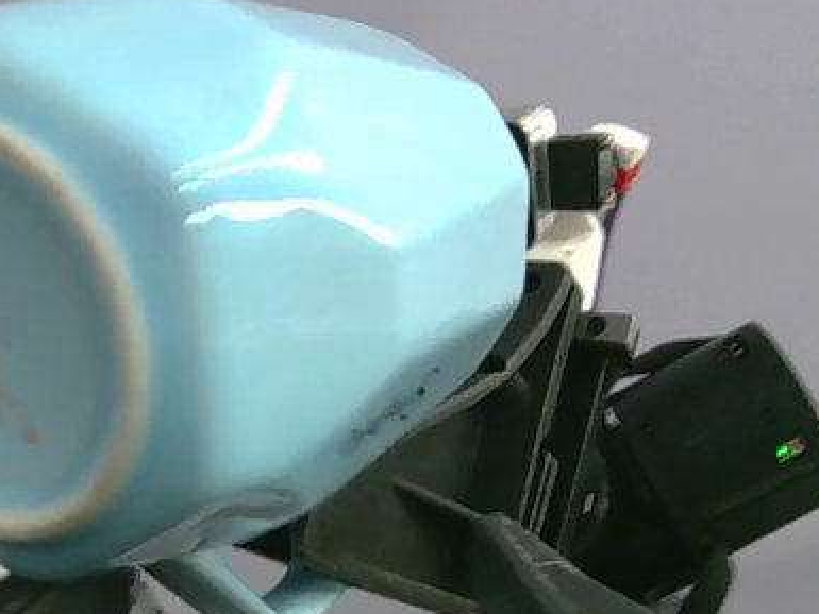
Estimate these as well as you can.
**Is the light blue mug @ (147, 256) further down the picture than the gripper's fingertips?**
No.

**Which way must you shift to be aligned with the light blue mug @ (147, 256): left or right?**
Left.

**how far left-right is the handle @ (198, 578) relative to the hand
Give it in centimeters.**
Left: 1.8 cm.

